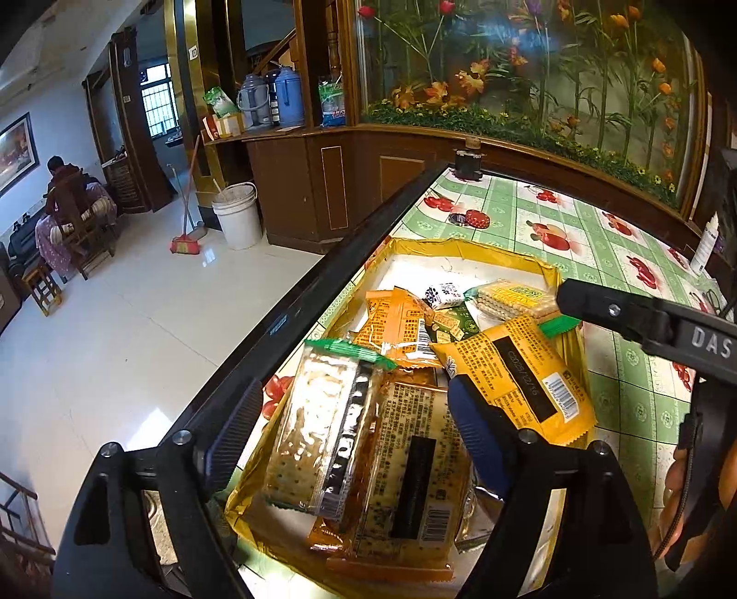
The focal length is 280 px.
Query: how much further is the shallow yellow-rimmed tray at (465, 249) than the spot at pixel (423, 496) from the cam
Result: 15.2 centimetres
Query: which one is more distant the spot at pixel (411, 316) or the orange packet at (415, 470)
Result: the spot at pixel (411, 316)
Query: If I'm looking through this camera, how far away is the spot at pixel (310, 510)?
Result: 11.0 centimetres
Query: Find out if the spot at pixel (435, 152) is farther than 300 centimetres from the camera
True or false?
Result: false
Query: Distance of the spot at pixel (527, 226) from the lens?
Result: 37.9 centimetres
Query: Camera-to-spot at pixel (538, 173) range?
Result: 95.5 centimetres
Query: Could you estimate how far the spot at pixel (158, 147) is from the camera?
Result: 274.2 centimetres
